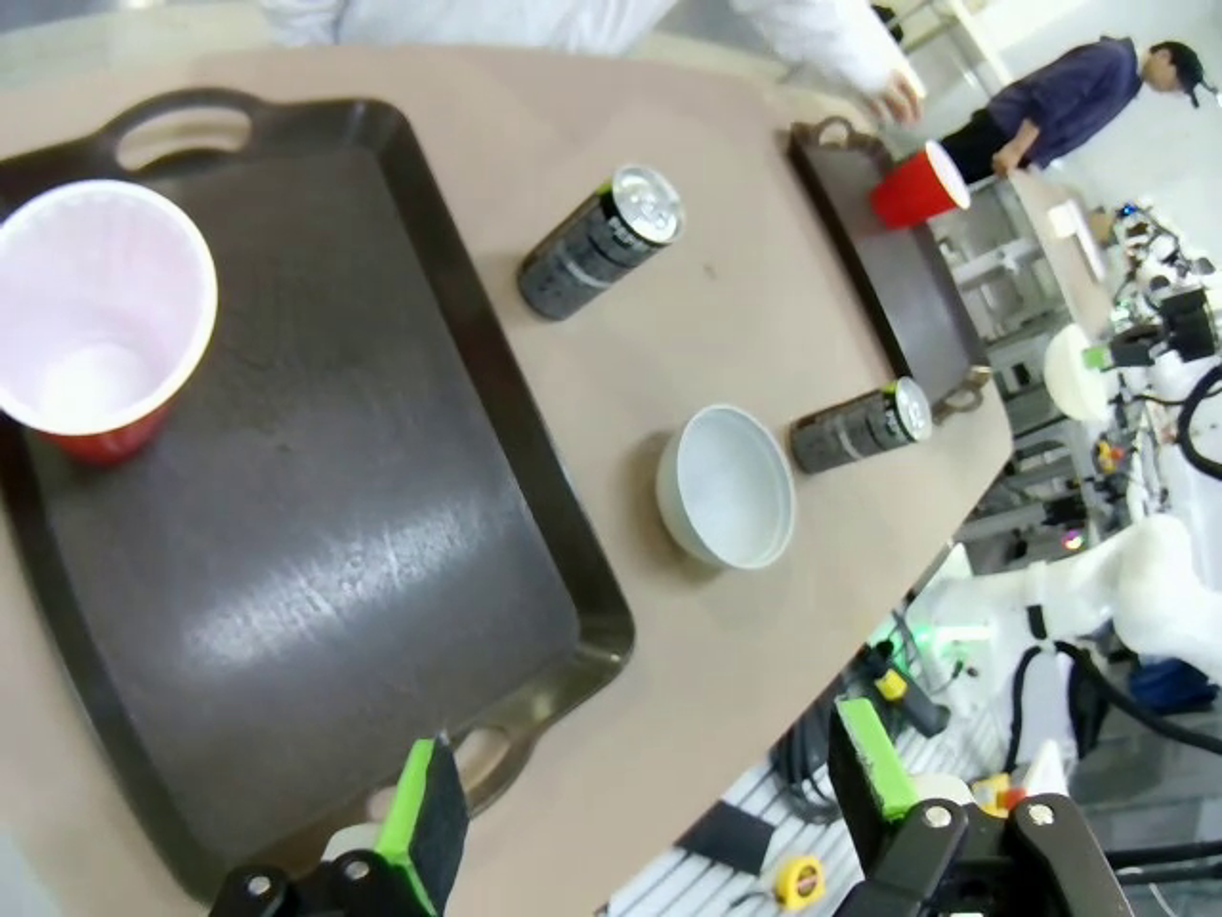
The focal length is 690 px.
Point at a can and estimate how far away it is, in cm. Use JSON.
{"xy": [631, 218], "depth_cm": 35.8}
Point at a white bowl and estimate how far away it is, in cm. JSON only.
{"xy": [728, 497], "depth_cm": 50.3}
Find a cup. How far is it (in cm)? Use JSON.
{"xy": [927, 186], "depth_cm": 77.2}
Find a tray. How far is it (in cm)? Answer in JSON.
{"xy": [346, 564], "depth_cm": 32.8}
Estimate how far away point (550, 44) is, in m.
0.558
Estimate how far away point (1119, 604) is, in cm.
69.6
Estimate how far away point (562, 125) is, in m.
0.513
